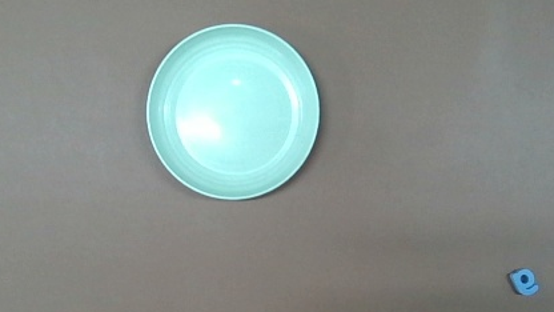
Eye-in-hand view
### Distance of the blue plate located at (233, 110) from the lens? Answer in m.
0.614 m

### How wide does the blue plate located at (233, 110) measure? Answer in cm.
19.9 cm

